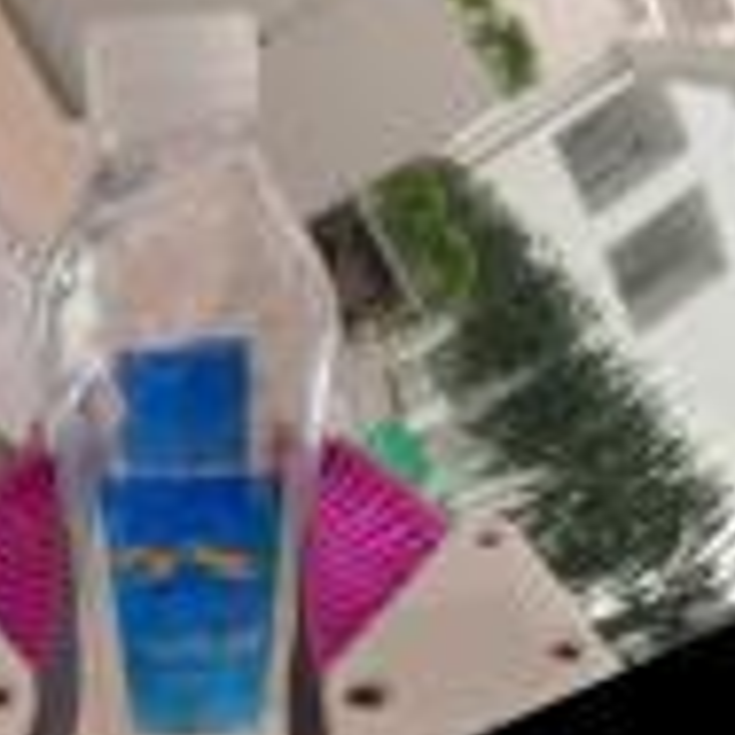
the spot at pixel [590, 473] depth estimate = 3.51 metres
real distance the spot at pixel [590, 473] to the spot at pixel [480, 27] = 2.32 metres
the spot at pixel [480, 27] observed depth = 2.93 metres
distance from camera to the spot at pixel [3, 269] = 0.56 metres
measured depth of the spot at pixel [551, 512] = 3.52 metres
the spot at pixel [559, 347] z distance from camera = 4.27 metres
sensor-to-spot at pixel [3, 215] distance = 0.61 metres
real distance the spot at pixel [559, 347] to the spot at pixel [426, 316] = 1.18 metres
